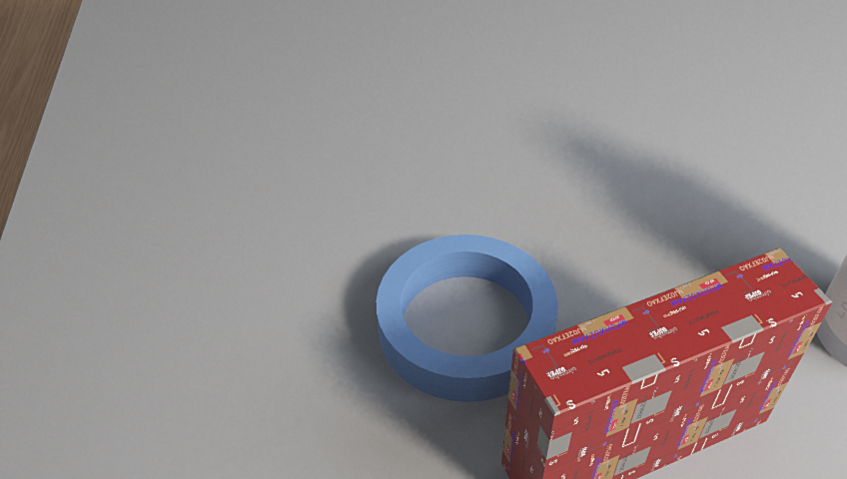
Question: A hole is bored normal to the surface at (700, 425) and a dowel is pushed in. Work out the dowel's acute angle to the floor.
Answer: roughly 0 deg

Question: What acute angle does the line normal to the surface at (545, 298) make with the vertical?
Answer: roughly 0 deg

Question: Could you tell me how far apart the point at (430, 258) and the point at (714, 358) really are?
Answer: roughly 18.9cm

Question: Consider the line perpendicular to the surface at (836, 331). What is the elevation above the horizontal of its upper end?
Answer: roughly 1 deg

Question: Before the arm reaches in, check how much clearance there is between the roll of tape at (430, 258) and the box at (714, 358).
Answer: roughly 3.6cm

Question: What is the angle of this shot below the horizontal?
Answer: roughly 48 deg

